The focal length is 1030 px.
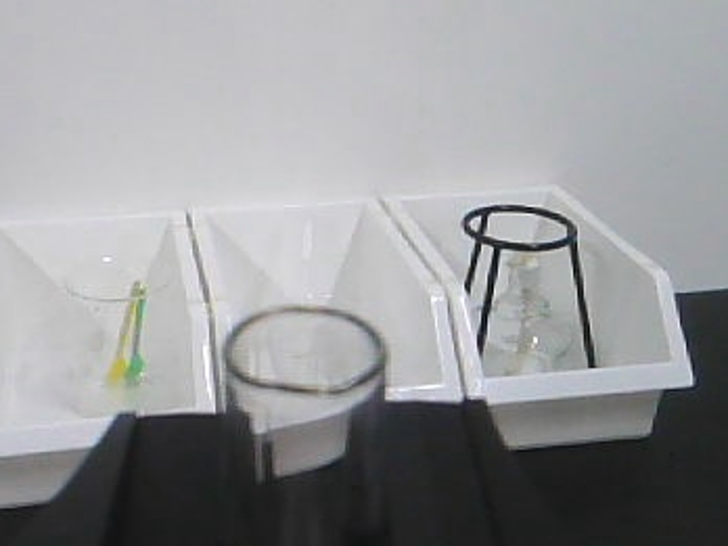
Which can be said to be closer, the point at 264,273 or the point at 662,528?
the point at 662,528

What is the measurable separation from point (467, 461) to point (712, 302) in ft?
2.93

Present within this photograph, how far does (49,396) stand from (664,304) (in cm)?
43.9

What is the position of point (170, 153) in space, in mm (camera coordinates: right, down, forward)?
(-150, -93, 792)

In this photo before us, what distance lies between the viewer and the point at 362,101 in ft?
2.67

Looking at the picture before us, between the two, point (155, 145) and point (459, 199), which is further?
point (459, 199)

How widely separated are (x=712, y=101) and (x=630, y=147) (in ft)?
0.26

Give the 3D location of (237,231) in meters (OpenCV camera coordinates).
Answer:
(-0.102, -0.033, 0.823)

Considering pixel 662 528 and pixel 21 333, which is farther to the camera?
pixel 21 333

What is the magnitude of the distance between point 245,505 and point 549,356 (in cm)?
70.6

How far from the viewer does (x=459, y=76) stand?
82.7 centimetres

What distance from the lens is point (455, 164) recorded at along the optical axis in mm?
858

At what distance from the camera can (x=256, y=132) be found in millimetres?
803

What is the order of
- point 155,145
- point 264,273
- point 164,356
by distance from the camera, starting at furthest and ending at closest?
point 264,273
point 155,145
point 164,356

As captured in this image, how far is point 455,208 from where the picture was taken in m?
0.86

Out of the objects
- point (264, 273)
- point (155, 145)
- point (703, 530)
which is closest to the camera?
point (703, 530)

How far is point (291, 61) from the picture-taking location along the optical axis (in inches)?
30.99

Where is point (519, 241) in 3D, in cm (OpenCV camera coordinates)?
(11.8, -2.4, 79.5)

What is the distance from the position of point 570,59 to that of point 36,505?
1.738ft

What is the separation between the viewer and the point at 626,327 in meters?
0.76

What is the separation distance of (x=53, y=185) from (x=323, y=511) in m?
0.72

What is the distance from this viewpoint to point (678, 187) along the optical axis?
3.019 ft

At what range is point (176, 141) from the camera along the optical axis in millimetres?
789
